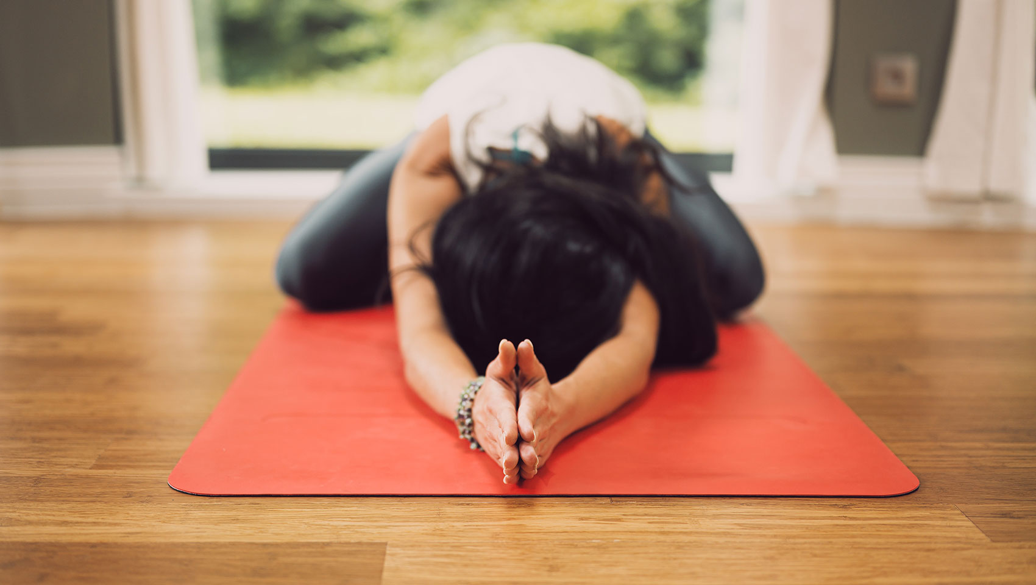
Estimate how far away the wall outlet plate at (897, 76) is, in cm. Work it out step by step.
Opposite edges: (894, 52), (894, 106)
Real size: about 20.5 cm
Size in pixels = 106 - 52 = 54 px
Focal length: about 770 px
Depth = focal length * real size / size in pixels = 770 * 20.5 / 54 = 292.3 cm
